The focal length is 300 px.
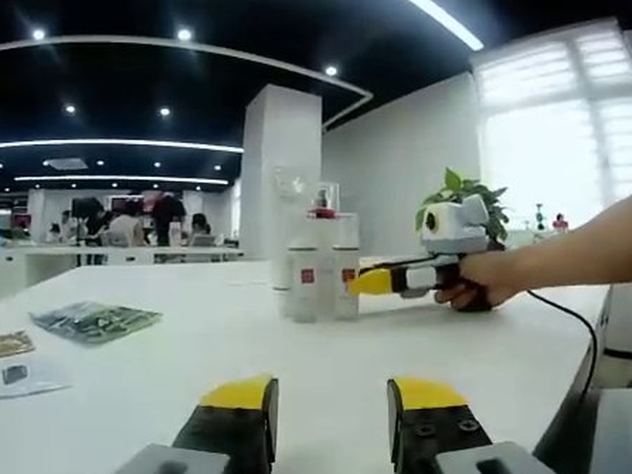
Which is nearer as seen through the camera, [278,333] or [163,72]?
[278,333]

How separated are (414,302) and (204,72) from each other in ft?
11.145

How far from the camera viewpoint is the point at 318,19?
2.043 meters

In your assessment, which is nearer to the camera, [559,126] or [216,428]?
[216,428]

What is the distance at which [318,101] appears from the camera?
10.485 feet

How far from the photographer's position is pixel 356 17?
1992 millimetres

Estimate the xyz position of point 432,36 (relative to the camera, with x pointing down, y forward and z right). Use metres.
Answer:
(-1.796, 2.080, 1.018)

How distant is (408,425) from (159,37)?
312.9cm

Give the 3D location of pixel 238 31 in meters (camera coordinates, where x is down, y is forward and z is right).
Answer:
(-1.841, 2.172, -0.711)

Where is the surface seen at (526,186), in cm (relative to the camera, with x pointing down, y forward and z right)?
(-41.1, 193.5, 166.5)

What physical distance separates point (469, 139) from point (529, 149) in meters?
0.602

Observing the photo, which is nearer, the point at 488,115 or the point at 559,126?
the point at 559,126

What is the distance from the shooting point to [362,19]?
2.004 m

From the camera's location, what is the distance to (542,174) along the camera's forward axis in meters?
1.812

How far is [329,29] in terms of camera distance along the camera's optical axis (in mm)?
2172

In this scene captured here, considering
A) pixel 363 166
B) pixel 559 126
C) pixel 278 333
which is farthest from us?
pixel 363 166

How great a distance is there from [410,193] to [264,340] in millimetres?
2957

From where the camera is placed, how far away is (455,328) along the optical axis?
27.0 cm

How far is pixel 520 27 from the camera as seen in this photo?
165.9 centimetres

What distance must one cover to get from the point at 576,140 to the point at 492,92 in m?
0.908

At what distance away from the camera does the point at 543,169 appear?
179.8 centimetres

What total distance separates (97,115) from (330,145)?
356.7 cm

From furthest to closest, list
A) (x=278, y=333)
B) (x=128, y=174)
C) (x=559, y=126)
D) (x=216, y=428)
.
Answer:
(x=128, y=174)
(x=559, y=126)
(x=278, y=333)
(x=216, y=428)
